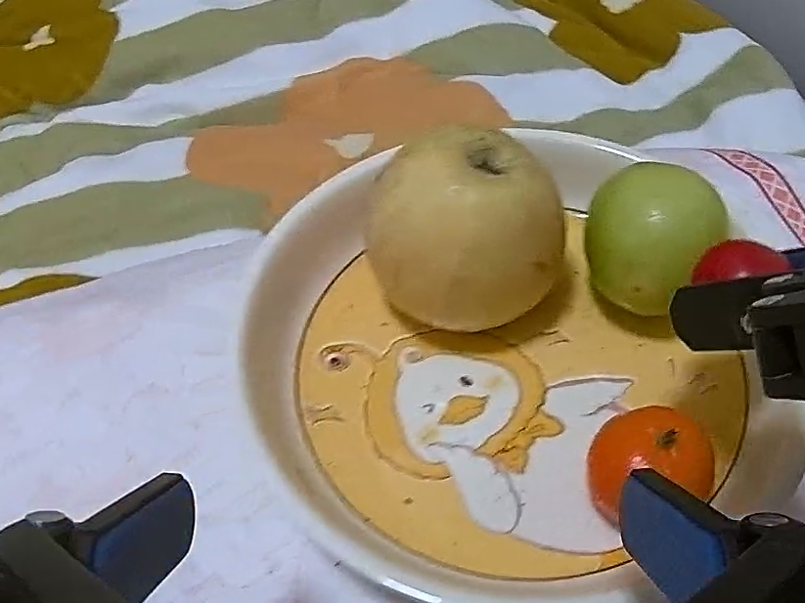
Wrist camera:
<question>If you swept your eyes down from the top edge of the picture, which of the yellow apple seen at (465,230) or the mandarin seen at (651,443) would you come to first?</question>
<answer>The yellow apple.</answer>
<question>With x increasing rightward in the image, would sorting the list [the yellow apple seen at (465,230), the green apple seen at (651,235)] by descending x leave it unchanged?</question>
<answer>No.</answer>
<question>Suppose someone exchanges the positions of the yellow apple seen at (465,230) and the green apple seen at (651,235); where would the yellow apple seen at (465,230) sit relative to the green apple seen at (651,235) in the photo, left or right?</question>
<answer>Right.</answer>
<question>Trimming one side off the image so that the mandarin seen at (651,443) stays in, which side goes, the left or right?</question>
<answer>Left.</answer>
